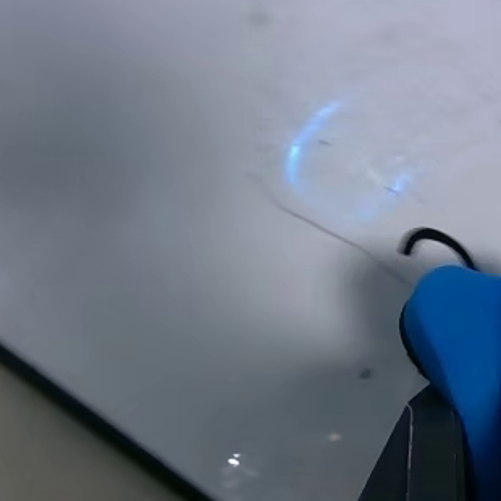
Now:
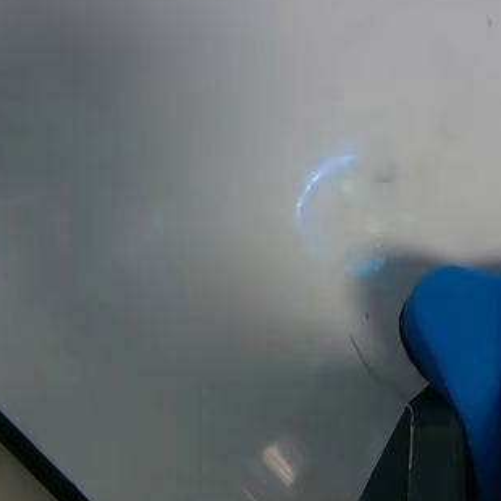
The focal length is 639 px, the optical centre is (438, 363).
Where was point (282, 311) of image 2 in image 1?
[195, 172]
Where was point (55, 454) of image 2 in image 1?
[29, 348]
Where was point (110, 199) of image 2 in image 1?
[26, 101]
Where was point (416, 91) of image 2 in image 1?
out of view
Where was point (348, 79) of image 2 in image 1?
out of view
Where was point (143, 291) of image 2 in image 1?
[72, 181]
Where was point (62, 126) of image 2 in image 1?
out of view
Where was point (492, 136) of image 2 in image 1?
out of view
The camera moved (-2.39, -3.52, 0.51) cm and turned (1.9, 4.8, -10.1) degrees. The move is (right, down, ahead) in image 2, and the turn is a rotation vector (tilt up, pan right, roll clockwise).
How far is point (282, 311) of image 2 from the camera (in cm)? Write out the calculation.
Same point in image 1: (195, 172)
Lens distortion: small
Corrected for the turn = (195, 172) rotated by (-1.9, -4.8, 10.1) degrees = (172, 144)
Disparity in y = 144 - 311 = -167 px
Pixels from centre = 144 - 363 = -219 px
Depth = (focal length × move down - pixels from centre × move ahead) / disparity = (639 × (-3.52) - (-219) × 0.51) / (-167) = (-2249.28 - (-111.69)) / (-167) = -2137.59 / (-167) = 12.8 cm
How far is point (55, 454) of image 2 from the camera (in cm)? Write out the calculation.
Same point in image 1: (29, 348)
Lens distortion: too large to triangulate
Estimated depth ≈ 13.1 cm
